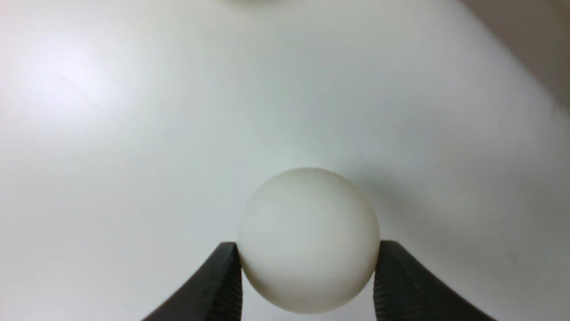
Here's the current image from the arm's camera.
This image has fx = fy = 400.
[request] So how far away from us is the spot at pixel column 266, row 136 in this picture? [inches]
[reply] 6.1
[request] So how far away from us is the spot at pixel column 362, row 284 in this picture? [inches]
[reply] 4.2
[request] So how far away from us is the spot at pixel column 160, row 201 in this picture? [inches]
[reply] 6.2
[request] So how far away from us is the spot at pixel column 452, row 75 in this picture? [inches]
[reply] 6.1
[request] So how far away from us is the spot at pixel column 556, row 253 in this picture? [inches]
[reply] 6.7
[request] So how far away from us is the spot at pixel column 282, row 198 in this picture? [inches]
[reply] 4.3
